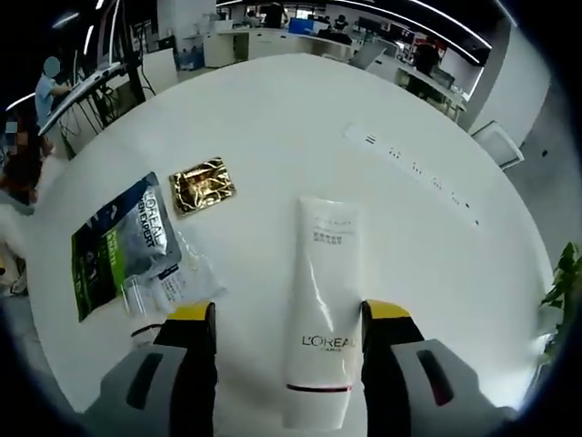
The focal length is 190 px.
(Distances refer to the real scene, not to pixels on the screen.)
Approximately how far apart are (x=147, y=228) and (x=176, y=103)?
29.5cm

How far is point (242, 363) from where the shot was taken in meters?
0.11

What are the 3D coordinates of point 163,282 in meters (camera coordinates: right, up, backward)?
(-0.101, -0.051, -0.126)

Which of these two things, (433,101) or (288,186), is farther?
(433,101)

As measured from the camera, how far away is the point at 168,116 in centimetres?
25.8

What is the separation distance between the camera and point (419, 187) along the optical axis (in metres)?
0.21

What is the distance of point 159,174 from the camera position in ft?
0.61

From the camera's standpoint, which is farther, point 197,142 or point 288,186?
point 197,142

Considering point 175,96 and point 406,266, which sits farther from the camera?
point 175,96

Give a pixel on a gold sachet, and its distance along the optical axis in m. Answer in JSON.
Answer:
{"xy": [202, 185], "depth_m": 0.182}

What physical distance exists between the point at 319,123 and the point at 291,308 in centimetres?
25.2

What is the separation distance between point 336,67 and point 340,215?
63.5 cm

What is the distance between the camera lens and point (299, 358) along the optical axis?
111mm

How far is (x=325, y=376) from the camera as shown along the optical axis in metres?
0.10

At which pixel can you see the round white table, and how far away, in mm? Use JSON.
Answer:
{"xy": [273, 118], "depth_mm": 258}

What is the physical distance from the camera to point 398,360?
4.9 cm

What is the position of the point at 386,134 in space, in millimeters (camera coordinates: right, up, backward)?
(166, 144, -273)

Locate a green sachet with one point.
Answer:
(118, 240)

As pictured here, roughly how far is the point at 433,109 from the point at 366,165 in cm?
58.3

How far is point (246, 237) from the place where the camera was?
0.519 feet
